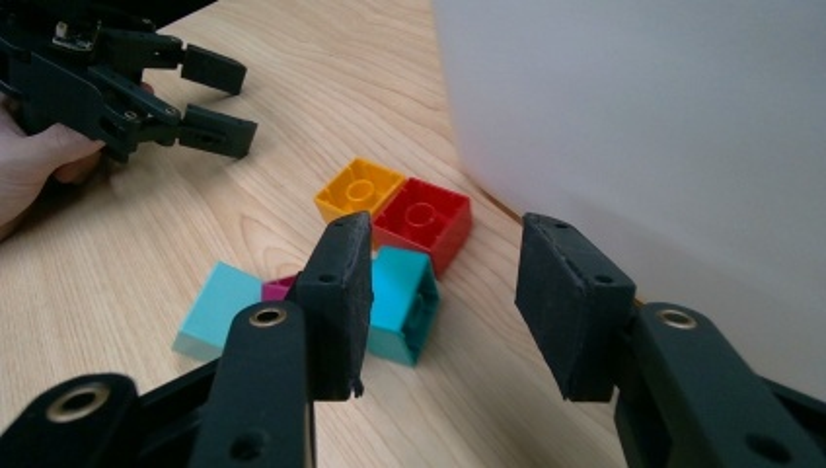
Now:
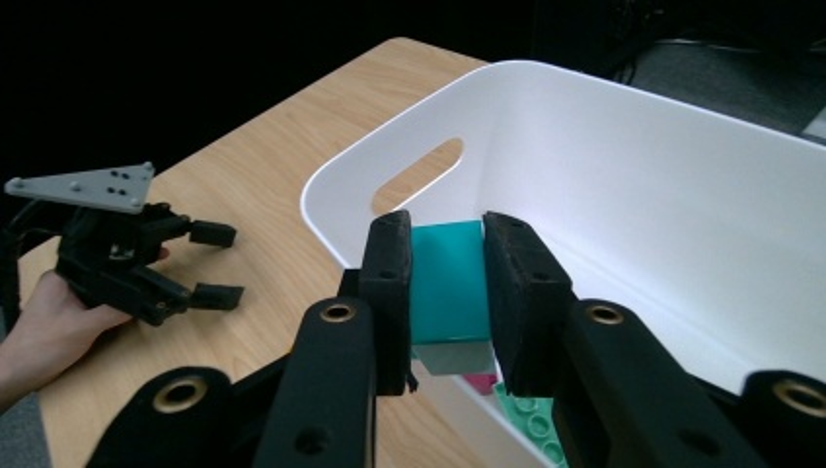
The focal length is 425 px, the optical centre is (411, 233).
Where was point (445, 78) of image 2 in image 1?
out of view
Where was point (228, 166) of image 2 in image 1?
[237, 20]
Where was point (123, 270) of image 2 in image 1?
[74, 64]
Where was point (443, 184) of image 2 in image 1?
out of view
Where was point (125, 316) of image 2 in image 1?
[85, 145]
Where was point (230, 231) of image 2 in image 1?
[238, 66]
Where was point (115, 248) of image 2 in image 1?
[62, 30]
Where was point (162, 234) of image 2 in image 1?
[142, 55]
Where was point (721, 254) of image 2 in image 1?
out of view
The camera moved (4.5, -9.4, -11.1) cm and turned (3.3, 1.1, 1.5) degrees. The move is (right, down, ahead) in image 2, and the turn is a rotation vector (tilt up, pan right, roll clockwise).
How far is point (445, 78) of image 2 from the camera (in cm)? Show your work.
Same point in image 1: out of view, so can't triangulate
Depth ≈ 56.6 cm
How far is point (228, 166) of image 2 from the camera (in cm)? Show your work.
Same point in image 1: (237, 20)
Lens distortion: small
Corrected for the turn = (237, 20) rotated by (-3.3, -1.1, -1.5) degrees = (227, 53)
Shift in y = 53 - 166 = -113 px
Pixels from centre = 53 - 233 = -180 px
Depth = (focal length * move down - pixels from centre * move ahead) / shift = (425 * (-9.4) - (-180) * (-11.1)) / (-113) = (-3995 - 1998) / (-113) = -5993 / (-113) = 53.0 cm
